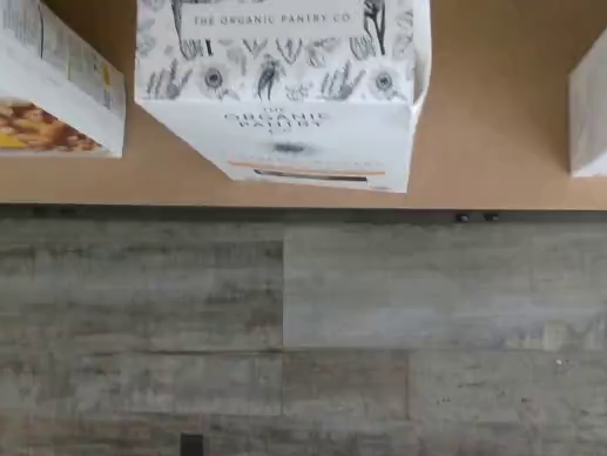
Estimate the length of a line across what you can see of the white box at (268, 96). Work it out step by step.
Actual size ≈ 12.1 cm
Opposite edges: (135, 96), (424, 96)
Apparent size = 424 − 135 = 289 px
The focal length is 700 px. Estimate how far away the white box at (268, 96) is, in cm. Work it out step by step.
Depth = focal length × actual size ÷ apparent size = 700 × 12.1 ÷ 289 = 29.3 cm
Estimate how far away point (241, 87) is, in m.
0.295
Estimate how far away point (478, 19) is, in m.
0.466
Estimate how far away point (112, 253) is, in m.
0.569
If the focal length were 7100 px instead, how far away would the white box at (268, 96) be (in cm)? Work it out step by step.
Depth = focal length × actual size ÷ apparent size = 7100 × 12.1 ÷ 289 = 297.3 cm
